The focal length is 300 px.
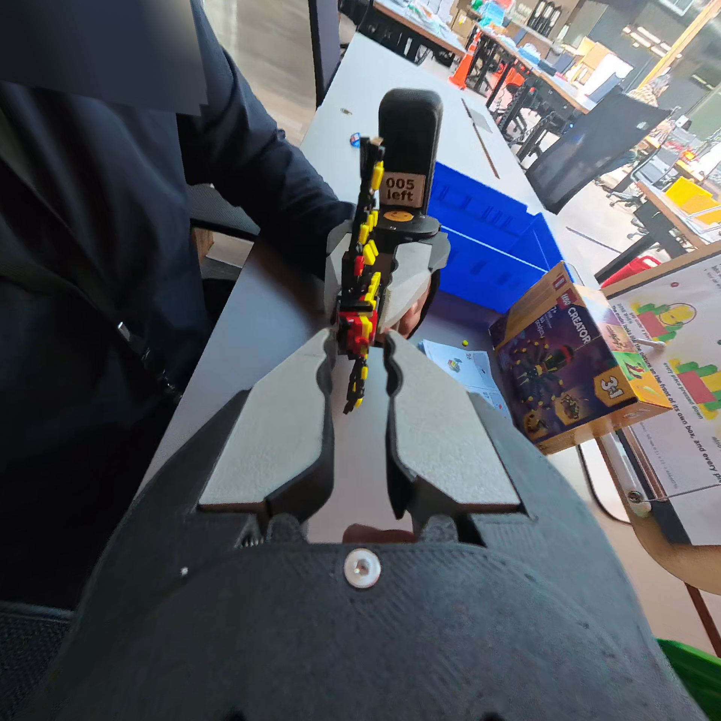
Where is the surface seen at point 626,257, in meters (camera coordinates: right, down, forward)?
(1.892, -0.732, 2.148)

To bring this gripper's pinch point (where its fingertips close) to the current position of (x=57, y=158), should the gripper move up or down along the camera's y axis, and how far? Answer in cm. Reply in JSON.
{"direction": "up", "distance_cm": 10.4}

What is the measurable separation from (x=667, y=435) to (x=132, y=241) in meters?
0.53

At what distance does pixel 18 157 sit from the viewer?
161 millimetres

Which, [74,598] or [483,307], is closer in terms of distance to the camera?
[74,598]

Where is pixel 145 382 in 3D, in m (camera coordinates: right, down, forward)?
(-0.198, 0.020, 0.279)

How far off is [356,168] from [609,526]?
0.73m

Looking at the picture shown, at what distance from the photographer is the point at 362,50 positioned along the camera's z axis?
127.4cm

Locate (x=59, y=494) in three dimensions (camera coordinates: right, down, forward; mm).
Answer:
(-259, 115, 260)

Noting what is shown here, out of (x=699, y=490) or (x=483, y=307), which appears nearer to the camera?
(x=699, y=490)

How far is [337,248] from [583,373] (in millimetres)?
286

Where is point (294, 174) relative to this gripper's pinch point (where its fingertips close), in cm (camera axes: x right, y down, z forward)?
(-8.0, -21.4, 21.8)

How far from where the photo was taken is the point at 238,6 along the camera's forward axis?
3100 mm

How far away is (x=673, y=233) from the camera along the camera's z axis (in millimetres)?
1758

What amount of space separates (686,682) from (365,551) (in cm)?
38.4

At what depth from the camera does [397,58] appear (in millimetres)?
1439

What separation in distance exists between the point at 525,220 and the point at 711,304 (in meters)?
0.33

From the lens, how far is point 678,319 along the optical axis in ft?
1.14

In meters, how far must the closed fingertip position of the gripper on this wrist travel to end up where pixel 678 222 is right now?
2.34

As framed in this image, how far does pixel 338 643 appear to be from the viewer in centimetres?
4.2

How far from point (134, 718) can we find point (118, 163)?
279 millimetres

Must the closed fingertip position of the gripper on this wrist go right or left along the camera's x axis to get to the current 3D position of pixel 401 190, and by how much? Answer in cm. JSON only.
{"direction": "right", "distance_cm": 3.6}

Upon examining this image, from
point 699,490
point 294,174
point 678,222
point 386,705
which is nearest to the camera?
point 386,705

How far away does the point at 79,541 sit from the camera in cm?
29.1

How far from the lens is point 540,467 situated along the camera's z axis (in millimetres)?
71

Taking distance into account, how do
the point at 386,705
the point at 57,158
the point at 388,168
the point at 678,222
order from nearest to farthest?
1. the point at 386,705
2. the point at 57,158
3. the point at 388,168
4. the point at 678,222

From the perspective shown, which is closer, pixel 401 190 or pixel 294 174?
pixel 401 190
